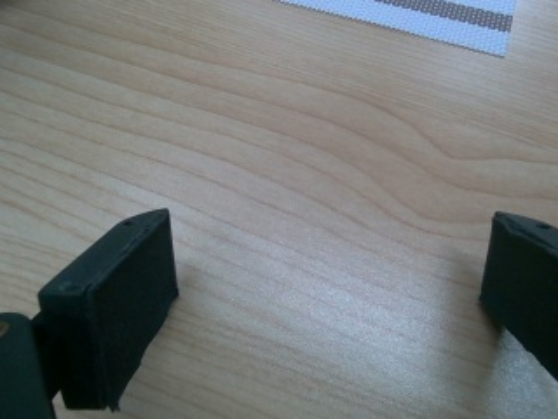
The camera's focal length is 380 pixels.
Estimate the distance between the camera and the spot at pixel <229, 154>.
12.6 cm
Under 7.6 cm from the camera, the spot at pixel <60, 121>? True or false?
False
How much distance separates the camera from the spot at pixel <103, 381>?
6.3 cm
Distance of the spot at pixel <344, 35> relative to the spot at pixel <103, 381>?
14.1 cm
From where the camera is, is the spot at pixel <192, 391> the more distant one compared to the spot at pixel <166, 65>? True or false?
False
For this image, determine the depth of the spot at pixel <217, 222>.
11.4 cm
Distance of the spot at pixel <344, 35> from camera < 30 cm? True or false?
True
Any idea how far the spot at pixel <60, 121> is from the spot at pixel <217, 222>?
7.1 cm
